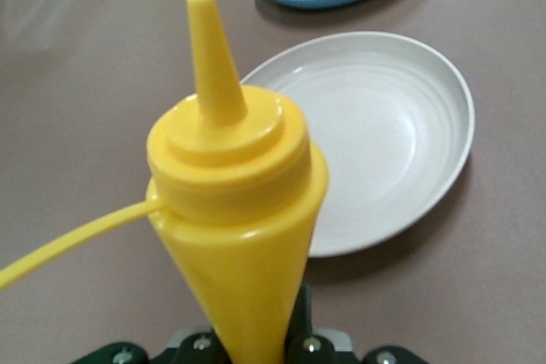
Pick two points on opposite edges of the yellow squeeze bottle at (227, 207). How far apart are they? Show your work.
True span ≈ 3.8 cm
Opposite edges: (148, 191), (314, 225)
Span in pixels = √((314 − 148)² + (225 − 191)²) = 169 px
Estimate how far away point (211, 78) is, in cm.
8.8
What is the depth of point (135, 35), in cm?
53.6
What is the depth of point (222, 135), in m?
0.091
